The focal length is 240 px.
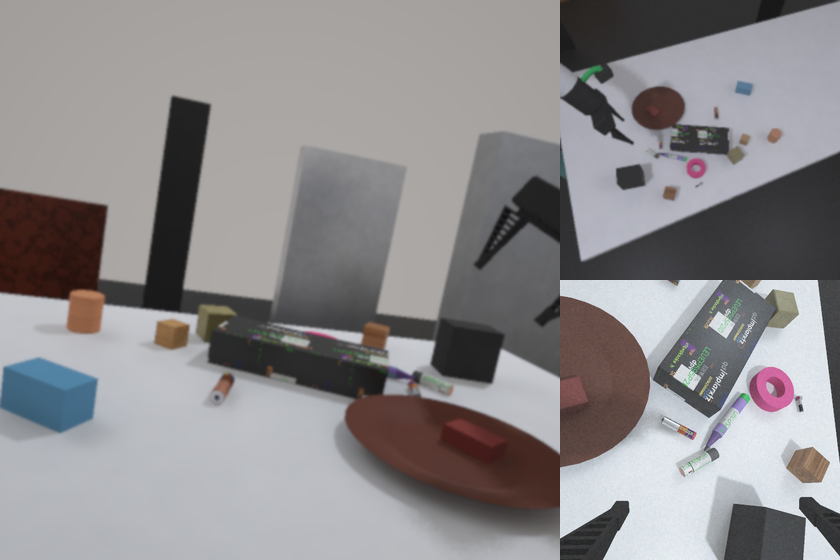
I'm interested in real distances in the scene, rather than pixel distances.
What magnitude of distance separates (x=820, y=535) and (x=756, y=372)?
0.242 metres

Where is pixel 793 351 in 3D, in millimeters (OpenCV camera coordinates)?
(154, -114, 409)

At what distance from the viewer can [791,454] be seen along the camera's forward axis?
0.353 meters

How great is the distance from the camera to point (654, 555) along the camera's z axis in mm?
258

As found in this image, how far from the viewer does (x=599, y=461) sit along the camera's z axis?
0.263 metres

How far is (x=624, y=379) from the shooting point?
0.287 metres

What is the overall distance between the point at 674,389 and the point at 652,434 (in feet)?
0.200

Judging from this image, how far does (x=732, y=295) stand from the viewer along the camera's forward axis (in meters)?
0.343

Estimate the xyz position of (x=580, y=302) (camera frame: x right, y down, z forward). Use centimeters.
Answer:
(-14.1, -13.8, 28.7)

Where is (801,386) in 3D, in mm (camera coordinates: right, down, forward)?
(162, -54, 394)

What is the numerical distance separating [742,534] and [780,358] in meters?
0.270

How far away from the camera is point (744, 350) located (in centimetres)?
32.3

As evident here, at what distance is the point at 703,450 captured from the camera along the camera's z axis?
1.012 feet

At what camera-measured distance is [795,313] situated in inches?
14.88

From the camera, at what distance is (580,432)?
25.7 cm

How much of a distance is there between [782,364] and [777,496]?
0.202 meters
